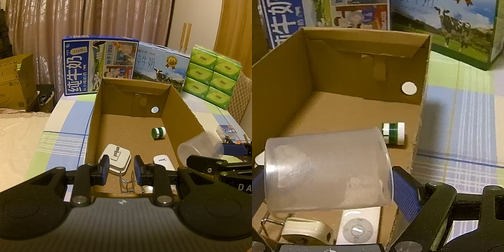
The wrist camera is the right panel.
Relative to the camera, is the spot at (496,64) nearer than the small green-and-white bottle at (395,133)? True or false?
false
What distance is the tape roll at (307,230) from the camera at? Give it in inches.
9.4 in
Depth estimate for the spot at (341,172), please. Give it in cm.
13.3 cm
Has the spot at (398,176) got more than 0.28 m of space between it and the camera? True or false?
false
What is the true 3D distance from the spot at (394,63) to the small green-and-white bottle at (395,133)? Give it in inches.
4.5 in
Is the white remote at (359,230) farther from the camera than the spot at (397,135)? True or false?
false
